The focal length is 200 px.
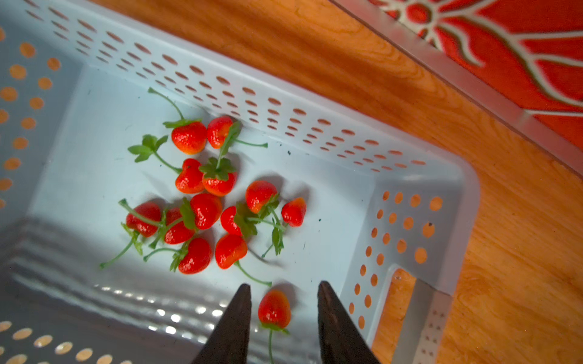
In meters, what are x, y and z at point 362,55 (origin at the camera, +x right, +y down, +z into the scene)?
(0.072, -0.108, 0.192)

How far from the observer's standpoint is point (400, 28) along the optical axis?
0.200m

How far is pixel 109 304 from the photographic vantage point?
0.172 m

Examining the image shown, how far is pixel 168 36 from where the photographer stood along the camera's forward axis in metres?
0.100

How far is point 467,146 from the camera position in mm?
196

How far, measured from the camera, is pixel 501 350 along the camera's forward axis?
19.2 cm

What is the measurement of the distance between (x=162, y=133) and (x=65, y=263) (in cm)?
12.9

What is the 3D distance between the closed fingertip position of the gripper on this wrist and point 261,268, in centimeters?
8.9

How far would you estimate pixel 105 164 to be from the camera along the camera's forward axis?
0.567 ft

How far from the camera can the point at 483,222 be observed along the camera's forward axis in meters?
0.195

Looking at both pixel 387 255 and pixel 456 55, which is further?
pixel 456 55

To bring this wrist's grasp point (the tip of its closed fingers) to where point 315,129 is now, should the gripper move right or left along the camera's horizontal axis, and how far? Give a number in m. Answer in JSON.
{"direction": "right", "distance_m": 0.018}

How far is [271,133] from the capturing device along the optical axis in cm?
17.1

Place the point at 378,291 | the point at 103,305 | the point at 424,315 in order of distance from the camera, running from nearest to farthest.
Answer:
the point at 424,315 → the point at 378,291 → the point at 103,305

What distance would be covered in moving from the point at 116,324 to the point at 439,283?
0.784ft

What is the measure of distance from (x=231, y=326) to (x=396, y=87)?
21.6 centimetres

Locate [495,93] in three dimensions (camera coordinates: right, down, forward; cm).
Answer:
(20.8, -7.8, 20.2)

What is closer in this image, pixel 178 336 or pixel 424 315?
pixel 424 315

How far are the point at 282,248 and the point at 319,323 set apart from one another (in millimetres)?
84

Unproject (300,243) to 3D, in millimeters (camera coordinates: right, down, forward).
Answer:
(13, 54, 181)

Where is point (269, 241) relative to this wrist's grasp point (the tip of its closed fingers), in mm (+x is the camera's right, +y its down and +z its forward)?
(-15, 1, 84)

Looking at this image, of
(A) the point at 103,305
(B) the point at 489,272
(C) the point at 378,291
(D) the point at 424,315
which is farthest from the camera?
(B) the point at 489,272

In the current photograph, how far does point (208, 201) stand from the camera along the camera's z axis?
16.6cm

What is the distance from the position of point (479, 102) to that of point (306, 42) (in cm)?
17.7

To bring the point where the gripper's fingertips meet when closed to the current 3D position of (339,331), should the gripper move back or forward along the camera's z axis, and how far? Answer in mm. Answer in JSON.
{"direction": "back", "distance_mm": 30}

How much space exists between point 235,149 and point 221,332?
0.134m

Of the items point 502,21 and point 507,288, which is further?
point 507,288
